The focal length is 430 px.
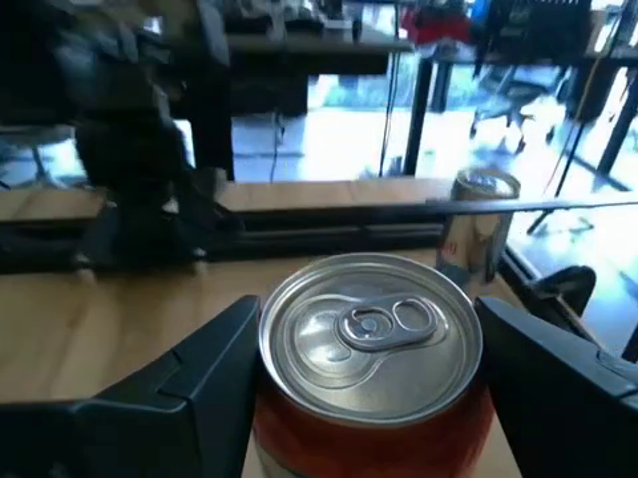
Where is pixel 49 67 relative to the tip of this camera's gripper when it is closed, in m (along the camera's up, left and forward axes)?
(0.084, 0.118, 0.059)

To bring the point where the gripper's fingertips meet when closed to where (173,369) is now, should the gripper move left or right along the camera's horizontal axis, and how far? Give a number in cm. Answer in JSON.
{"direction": "left", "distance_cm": 3.7}

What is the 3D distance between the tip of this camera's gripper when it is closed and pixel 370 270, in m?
0.012

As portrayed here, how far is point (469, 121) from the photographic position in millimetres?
3540

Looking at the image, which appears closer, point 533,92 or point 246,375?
point 246,375

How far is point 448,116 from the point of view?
3668 mm

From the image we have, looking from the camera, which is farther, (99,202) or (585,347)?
(99,202)

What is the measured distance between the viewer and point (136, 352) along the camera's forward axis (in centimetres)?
35.5

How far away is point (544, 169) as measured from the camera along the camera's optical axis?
9.552 feet

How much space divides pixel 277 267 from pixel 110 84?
0.224 m

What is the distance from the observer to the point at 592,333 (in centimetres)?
35.4

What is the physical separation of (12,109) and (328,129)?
331.4cm

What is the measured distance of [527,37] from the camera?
1.869 m

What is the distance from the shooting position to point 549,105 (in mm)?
3225

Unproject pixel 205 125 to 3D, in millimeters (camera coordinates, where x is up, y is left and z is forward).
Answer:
(212, 210, 814)

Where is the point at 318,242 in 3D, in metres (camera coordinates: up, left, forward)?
(-0.004, 0.000, 0.478)

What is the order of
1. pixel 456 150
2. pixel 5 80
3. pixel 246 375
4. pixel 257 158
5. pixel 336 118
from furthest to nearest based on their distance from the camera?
pixel 336 118 → pixel 456 150 → pixel 257 158 → pixel 5 80 → pixel 246 375

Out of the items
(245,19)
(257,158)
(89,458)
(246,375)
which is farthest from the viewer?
(257,158)

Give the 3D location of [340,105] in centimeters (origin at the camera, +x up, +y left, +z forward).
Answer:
(112.5, -18.9, 364.1)

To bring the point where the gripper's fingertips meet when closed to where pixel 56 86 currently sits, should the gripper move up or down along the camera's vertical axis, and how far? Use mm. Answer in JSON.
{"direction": "up", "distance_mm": 78}

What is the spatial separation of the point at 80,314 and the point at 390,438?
38.2cm

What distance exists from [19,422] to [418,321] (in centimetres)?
8.4

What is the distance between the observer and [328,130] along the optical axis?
10.973 feet

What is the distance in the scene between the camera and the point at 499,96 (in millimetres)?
3269

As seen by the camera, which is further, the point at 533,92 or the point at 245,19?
the point at 533,92

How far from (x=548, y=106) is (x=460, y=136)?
68.1 centimetres

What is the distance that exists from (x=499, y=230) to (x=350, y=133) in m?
3.075
